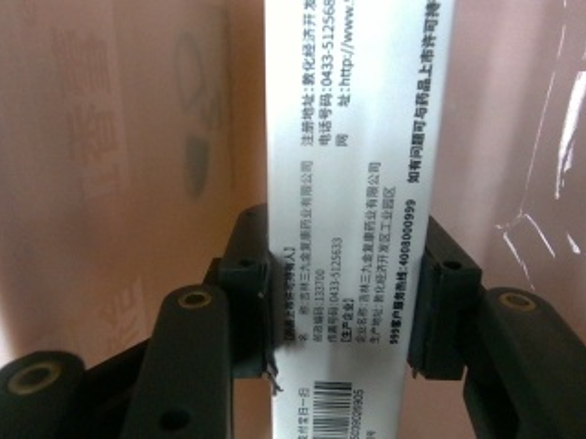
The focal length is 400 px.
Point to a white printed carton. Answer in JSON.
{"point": [354, 183]}
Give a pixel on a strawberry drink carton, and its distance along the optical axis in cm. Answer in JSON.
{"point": null, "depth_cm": null}
